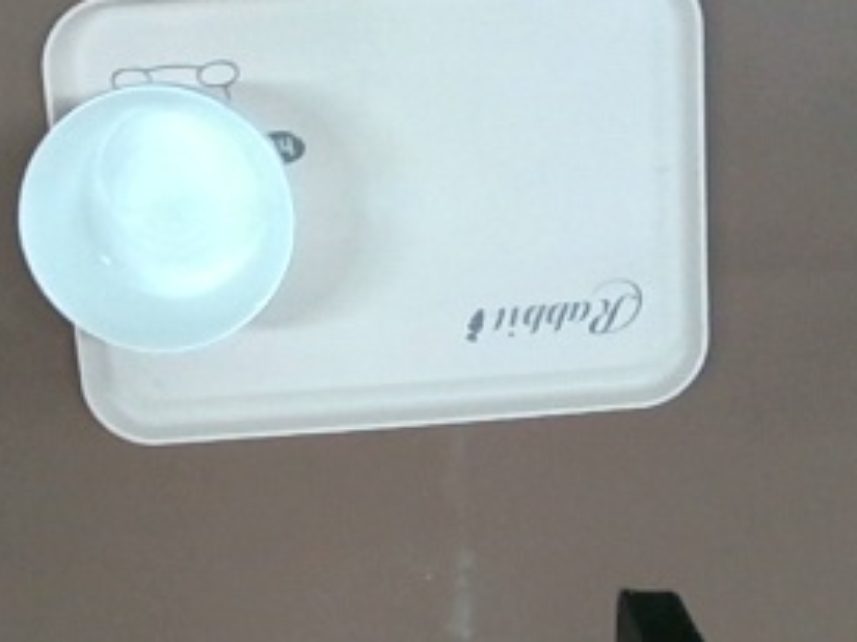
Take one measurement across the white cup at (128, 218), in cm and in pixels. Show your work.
Real size: about 11.8 cm
Opposite edges: (20, 218), (291, 218)
Size in the image = 291 - 20 = 271 px
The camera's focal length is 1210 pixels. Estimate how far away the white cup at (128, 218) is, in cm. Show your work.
Depth = focal length * real size / size in the image = 1210 * 11.8 / 271 = 52.7 cm
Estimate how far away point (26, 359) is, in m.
0.596
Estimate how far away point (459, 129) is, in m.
0.574
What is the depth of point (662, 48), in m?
0.567
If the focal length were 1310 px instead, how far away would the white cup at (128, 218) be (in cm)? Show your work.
Depth = focal length * real size / size in the image = 1310 * 11.8 / 271 = 57.0 cm
